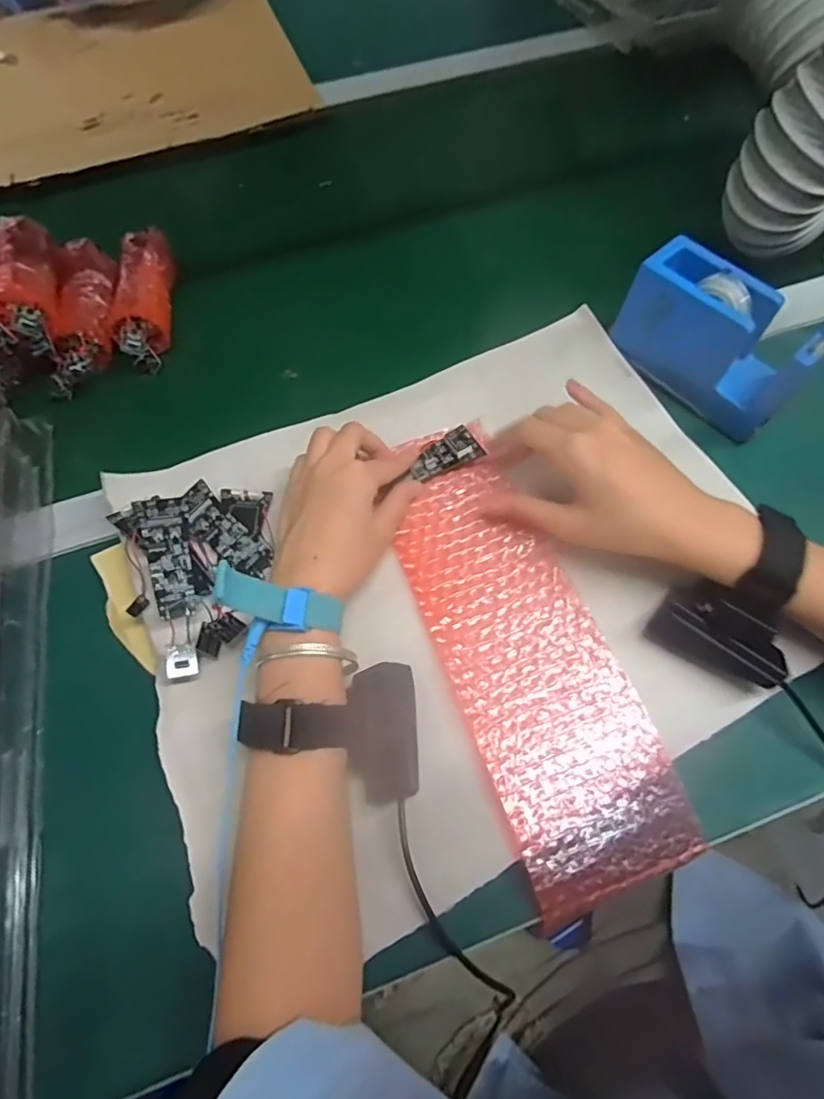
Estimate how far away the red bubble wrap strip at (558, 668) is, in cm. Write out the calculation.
Edge pixels: (462, 465), (629, 887)
Real size ≈ 28.1 cm
Size in the image = sqrt((629 - 462)^2 + (887 - 465)^2) = 454 px
Focal length ≈ 570 px
Depth = focal length * real size / size in the image = 570 * 28.1 / 454 = 35.3 cm
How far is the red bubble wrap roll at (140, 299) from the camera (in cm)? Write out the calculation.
Edge pixels: (149, 227), (139, 364)
Real size ≈ 11.1 cm
Size in the image = sqrt((149 - 139)^2 + (364 - 227)^2) = 137 px
Depth = focal length * real size / size in the image = 570 * 11.1 / 137 = 46.2 cm
